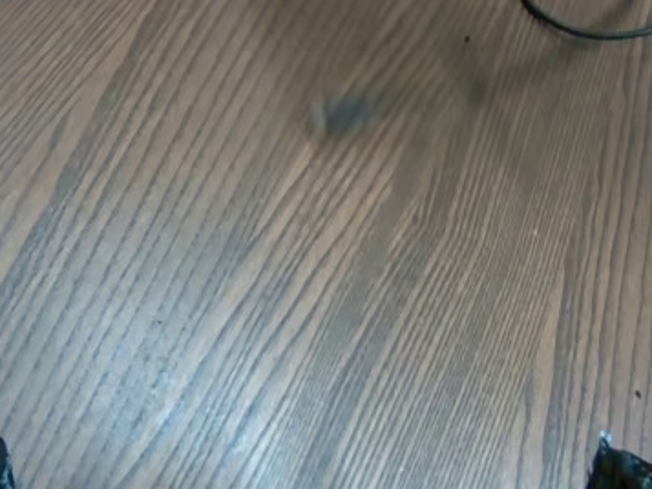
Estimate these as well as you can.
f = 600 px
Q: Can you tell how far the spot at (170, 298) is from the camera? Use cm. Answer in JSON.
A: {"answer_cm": 28.9}
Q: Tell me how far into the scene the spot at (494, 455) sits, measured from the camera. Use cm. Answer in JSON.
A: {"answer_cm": 29.3}
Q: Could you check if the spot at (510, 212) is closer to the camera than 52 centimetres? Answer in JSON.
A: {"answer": true}
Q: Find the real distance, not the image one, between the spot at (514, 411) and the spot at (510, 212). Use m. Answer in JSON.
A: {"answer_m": 0.115}
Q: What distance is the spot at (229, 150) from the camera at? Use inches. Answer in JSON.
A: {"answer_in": 12.9}
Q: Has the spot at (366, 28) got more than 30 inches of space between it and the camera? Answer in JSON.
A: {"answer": false}
